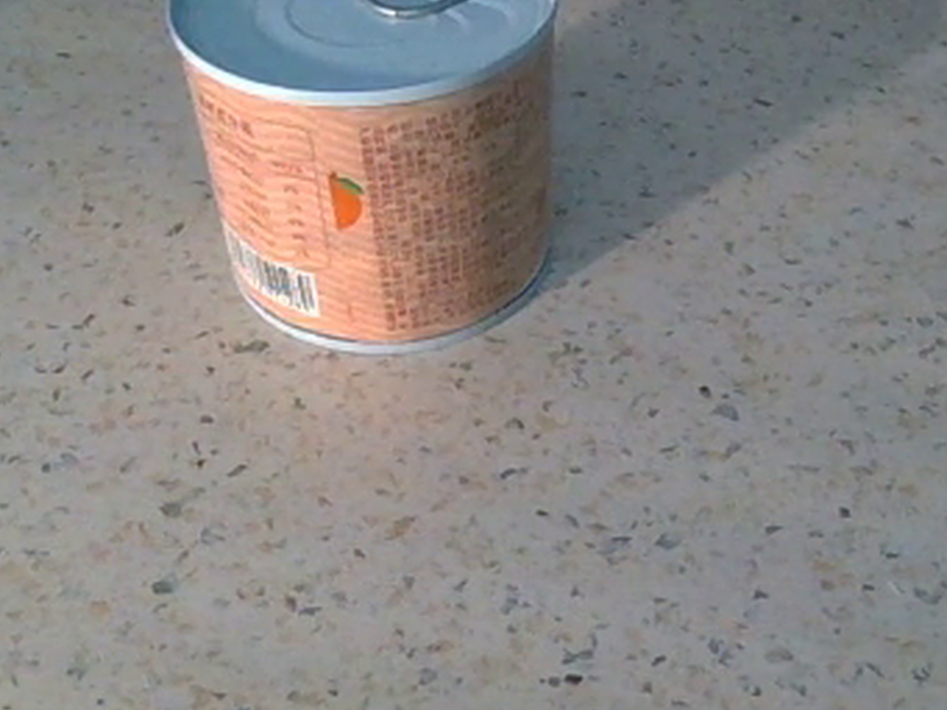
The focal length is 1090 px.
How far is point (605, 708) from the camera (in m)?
0.179
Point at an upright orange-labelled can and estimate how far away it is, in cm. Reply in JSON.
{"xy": [369, 123], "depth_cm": 19.0}
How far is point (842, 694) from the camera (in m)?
0.182
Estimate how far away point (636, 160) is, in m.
0.279
